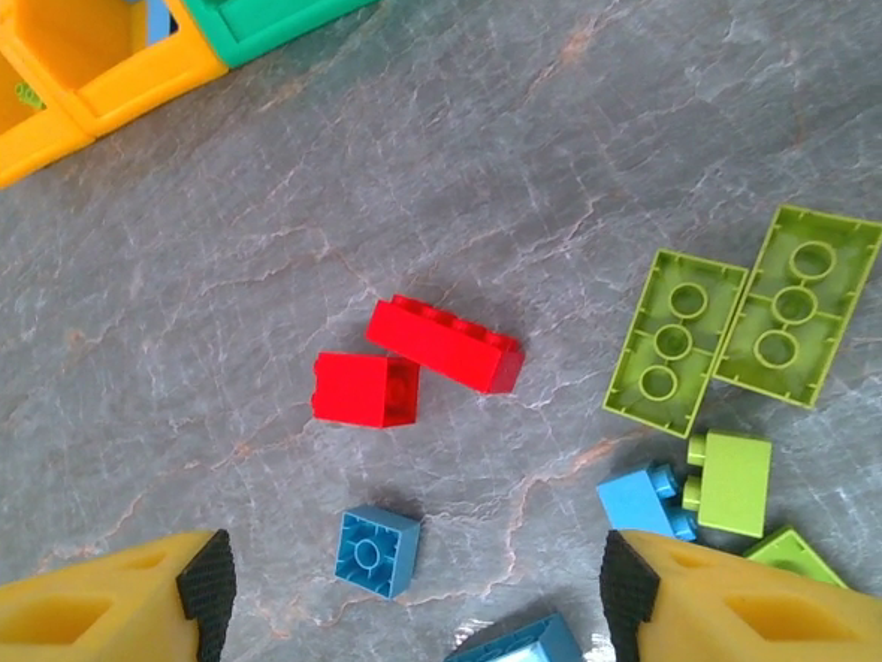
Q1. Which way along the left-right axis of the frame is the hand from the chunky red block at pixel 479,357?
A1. Left.

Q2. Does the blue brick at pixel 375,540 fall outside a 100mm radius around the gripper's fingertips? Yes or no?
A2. Yes.

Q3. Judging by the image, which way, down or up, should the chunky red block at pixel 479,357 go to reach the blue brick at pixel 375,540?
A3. Down.

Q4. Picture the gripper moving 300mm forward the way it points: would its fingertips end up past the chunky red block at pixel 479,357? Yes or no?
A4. Yes.

